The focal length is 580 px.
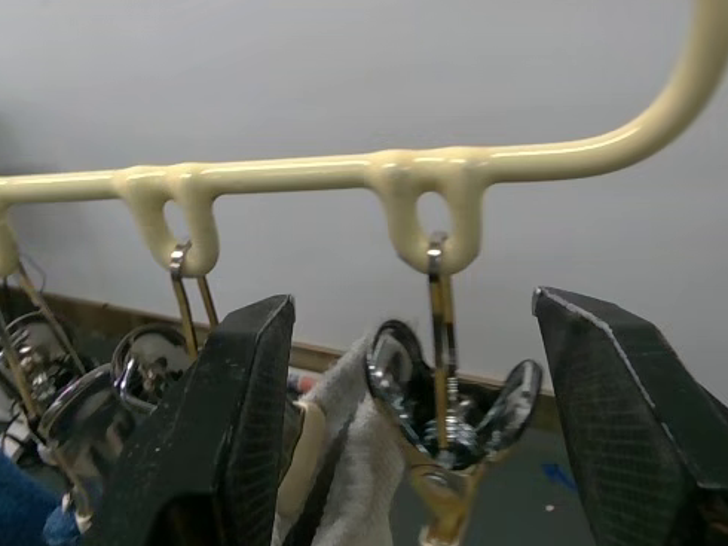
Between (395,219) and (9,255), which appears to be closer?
(395,219)

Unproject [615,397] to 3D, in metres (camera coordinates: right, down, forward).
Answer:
(0.032, 0.016, 0.074)

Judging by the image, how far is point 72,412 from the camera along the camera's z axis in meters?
0.128

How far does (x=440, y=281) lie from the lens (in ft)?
0.400

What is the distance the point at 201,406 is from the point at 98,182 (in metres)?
0.087

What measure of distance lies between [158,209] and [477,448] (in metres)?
0.088

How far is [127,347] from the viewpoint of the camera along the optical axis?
5.20 inches

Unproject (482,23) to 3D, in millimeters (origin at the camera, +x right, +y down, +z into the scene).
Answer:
(143, -304, 691)

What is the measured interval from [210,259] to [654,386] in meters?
0.103

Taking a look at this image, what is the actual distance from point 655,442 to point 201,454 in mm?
50

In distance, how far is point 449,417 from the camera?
118 mm

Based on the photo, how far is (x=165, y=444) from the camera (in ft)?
0.212

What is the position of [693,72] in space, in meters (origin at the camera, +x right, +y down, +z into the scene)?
(0.052, -0.032, 0.090)

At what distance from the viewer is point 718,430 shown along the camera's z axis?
65 millimetres

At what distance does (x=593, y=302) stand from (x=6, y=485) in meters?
0.189

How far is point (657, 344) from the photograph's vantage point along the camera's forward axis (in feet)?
0.247

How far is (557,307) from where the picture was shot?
9.6 centimetres

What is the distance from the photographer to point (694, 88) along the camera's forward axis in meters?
0.091

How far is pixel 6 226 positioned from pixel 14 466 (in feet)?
0.296
